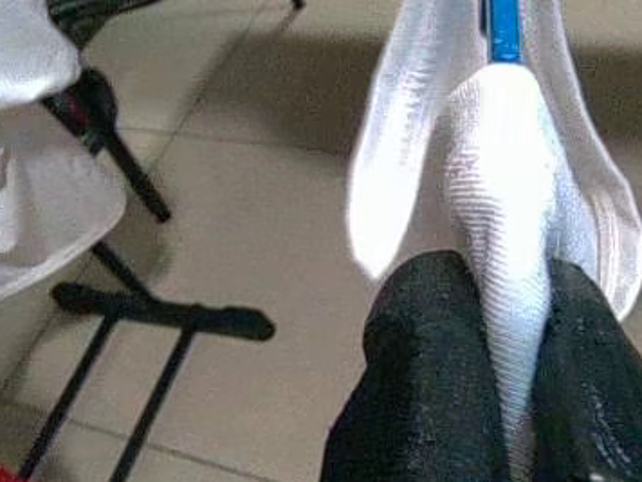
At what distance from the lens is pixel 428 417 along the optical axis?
0.202 feet

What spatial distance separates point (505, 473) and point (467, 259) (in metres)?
0.024

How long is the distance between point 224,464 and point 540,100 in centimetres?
96.2

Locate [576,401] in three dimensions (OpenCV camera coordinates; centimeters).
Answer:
(2.2, 1.4, 6.0)

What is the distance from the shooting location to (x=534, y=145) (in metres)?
0.079

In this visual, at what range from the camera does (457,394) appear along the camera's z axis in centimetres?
6.3

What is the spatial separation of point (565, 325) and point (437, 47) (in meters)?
0.093

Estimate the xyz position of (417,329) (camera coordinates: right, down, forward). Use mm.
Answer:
(9, 8, 69)

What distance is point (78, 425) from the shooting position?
1.102 meters

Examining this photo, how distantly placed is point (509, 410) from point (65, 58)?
748mm

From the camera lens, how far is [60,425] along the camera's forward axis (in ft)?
3.657

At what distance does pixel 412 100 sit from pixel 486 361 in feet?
0.300

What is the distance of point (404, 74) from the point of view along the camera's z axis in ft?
0.493

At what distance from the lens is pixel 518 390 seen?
0.220ft

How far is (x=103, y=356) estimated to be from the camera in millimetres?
1158

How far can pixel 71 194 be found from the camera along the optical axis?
871 millimetres

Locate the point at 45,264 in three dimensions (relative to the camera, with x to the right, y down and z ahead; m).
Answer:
(-0.312, 0.027, 0.896)

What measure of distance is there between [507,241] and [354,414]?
0.074ft
